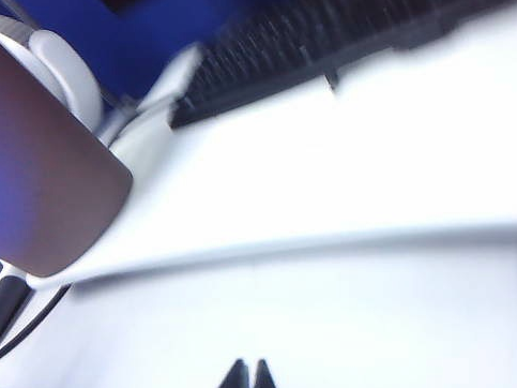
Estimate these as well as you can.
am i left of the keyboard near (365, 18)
yes

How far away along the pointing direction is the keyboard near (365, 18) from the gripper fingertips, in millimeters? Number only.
403

